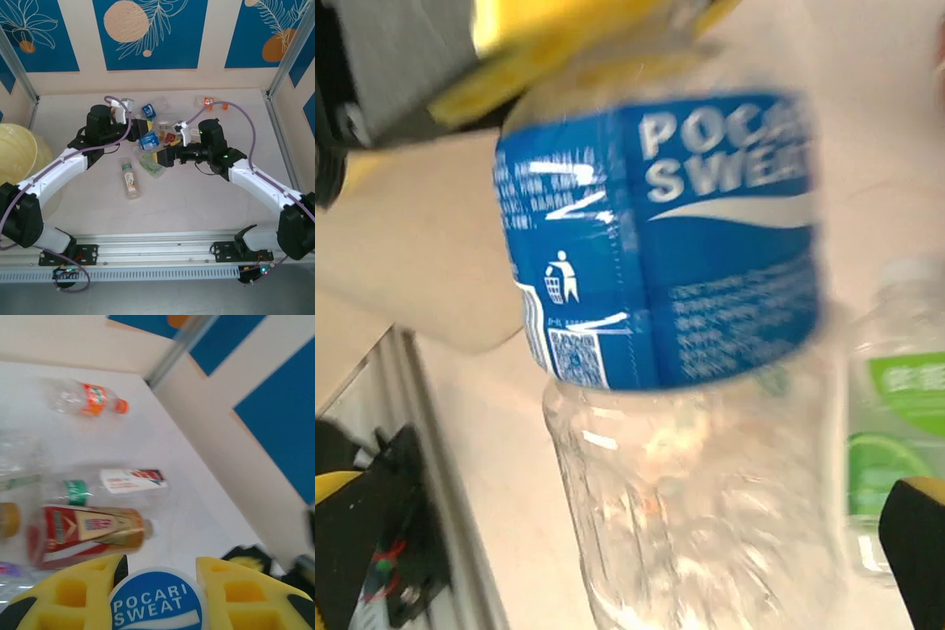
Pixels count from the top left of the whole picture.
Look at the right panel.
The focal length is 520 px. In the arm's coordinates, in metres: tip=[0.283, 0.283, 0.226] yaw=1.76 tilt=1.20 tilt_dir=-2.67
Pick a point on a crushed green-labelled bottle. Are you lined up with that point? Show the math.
Crushed green-labelled bottle: at (926, 402)
Going straight down, the gripper lands at: (895, 618)
Gap right in the image ~ 0.045 m
Gap up in the image ~ 0.072 m
Image right, in the arm's axes = (cos(yaw), sin(yaw)) = (cos(1.76), sin(1.76)) = (-0.188, 0.982)
Image up, in the arm's axes = (-sin(yaw), cos(yaw)) = (-0.982, -0.188)
Move = gap right * image right + gap up * image up = 0.045 * (-0.188, 0.982) + 0.072 * (-0.982, -0.188) = (-0.079, 0.031) m
New position = tip + move = (0.283, 0.283) + (-0.079, 0.031) = (0.204, 0.314) m
Length of the move = sqrt((-0.079)**2 + 0.031**2) = 0.085 m
Lined up (within 0.02 m)? 0.085 >= 0.02, so no
